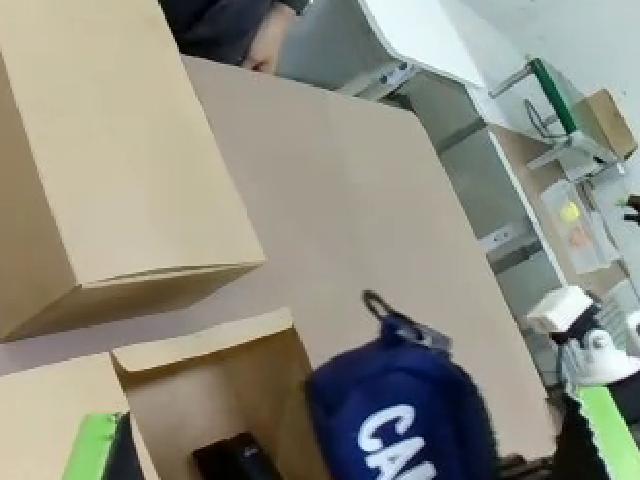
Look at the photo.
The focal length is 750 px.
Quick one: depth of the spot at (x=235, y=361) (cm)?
Roughly 57.1 centimetres.
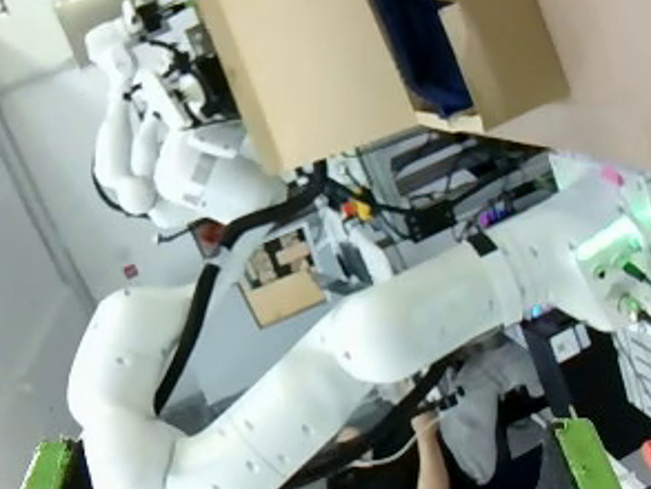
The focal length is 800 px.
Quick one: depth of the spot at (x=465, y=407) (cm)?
Roughly 281.6 centimetres.
